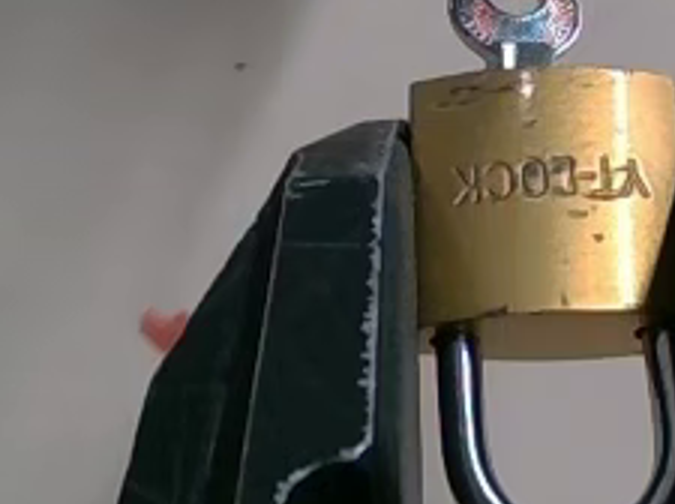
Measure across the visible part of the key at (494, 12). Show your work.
Actual size ≈ 1.2 cm
Edge pixels: (448, 12), (577, 12)
Size in pixels = 577 - 448 = 129 px
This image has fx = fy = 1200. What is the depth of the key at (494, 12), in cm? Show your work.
Distance from the camera = focal length × actual size / size in pixels = 1200 × 1.2 / 129 = 11.2 cm
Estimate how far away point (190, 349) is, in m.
0.069
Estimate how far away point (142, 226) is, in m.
0.177
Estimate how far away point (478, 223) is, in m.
0.094
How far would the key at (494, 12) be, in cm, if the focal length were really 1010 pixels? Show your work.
Distance from the camera = focal length × actual size / size in pixels = 1010 × 1.2 / 129 = 9.4 cm
